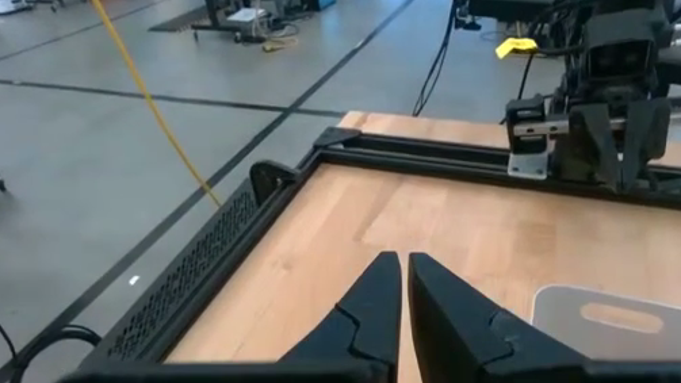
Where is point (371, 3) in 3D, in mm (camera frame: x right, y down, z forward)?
(352, -2092, 4887)

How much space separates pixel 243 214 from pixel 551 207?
0.523m

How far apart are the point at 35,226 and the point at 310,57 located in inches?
91.58

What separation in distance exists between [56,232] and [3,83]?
8.638 ft

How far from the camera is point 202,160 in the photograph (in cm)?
249.7

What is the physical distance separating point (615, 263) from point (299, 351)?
1.658 ft

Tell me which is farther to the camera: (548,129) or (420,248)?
(420,248)

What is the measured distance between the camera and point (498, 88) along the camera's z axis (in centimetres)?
284.7

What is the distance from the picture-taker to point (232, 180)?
2.294 meters

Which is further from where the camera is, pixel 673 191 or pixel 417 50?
pixel 417 50

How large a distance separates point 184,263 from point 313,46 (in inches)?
136.66

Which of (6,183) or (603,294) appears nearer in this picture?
(603,294)

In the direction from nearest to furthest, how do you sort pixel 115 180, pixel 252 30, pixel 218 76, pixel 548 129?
pixel 548 129, pixel 115 180, pixel 218 76, pixel 252 30

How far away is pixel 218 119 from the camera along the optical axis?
2900 millimetres

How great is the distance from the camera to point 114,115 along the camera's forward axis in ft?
10.271

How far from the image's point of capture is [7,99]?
3594 millimetres

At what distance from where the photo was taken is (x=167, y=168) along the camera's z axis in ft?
8.108

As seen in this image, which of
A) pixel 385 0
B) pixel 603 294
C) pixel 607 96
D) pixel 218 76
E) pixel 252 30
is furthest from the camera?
pixel 385 0

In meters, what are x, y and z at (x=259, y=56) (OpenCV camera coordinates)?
(-0.693, -1.164, 3.836)

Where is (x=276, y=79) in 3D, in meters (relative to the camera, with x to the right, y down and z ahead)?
(-0.476, -0.849, 3.365)

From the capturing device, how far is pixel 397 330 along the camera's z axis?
6.8 cm

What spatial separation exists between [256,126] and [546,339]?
9.171 feet

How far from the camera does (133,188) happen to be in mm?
2337
